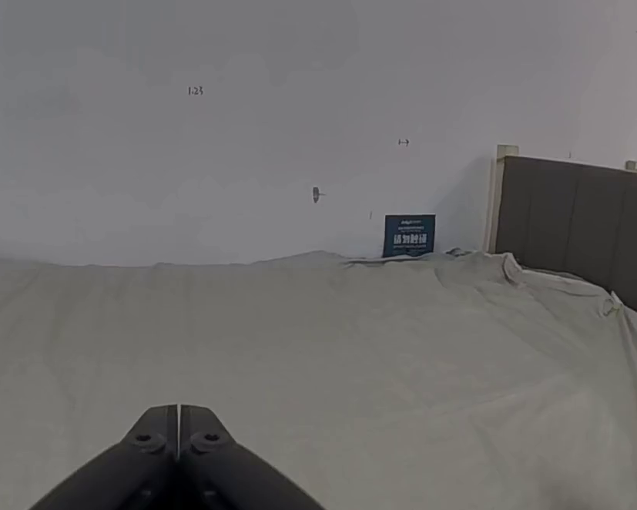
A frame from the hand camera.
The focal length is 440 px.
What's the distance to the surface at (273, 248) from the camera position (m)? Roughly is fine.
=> 1.25 metres.
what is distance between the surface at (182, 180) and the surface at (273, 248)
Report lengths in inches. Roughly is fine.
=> 13 inches.
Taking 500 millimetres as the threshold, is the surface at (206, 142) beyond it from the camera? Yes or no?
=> Yes.
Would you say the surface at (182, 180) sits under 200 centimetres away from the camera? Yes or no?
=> Yes.
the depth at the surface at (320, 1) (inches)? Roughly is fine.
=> 44 inches.
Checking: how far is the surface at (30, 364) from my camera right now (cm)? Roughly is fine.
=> 52 centimetres.
